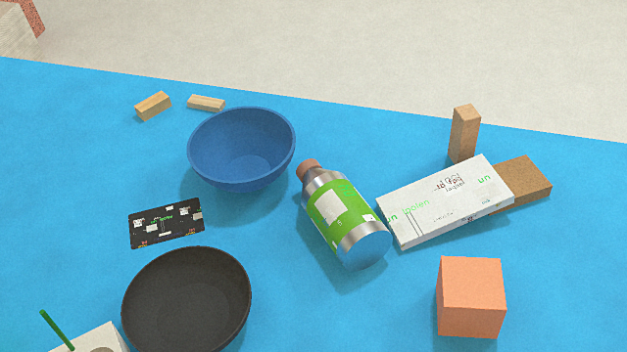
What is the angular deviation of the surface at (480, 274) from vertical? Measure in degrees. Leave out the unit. 90
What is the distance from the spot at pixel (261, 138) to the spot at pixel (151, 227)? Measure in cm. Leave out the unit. 17.6
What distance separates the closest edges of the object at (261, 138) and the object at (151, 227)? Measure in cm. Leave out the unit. 2.7
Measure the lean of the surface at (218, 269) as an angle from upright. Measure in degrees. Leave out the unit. 48
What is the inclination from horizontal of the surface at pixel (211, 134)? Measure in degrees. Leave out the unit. 65
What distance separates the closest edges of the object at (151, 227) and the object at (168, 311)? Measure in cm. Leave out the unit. 4.9
